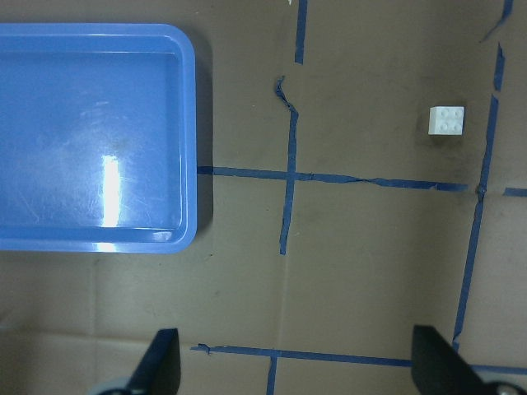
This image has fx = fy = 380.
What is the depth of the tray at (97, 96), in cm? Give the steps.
Real size ≈ 26.1 cm
Edges: (98, 24), (98, 250)
Apparent size = 250 − 24 = 226 px
Distance from the camera = focal length × real size / apparent size = 380 × 26.1 / 226 = 43.9 cm
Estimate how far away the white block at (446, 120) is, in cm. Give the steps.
Real size ≈ 3.6 cm
Edges: (430, 120), (463, 120)
Apparent size = 463 − 430 = 33 px
Distance from the camera = focal length × real size / apparent size = 380 × 3.6 / 33 = 41.5 cm
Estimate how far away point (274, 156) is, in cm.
47.2
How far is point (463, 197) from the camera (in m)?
0.475
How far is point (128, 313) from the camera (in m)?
0.511
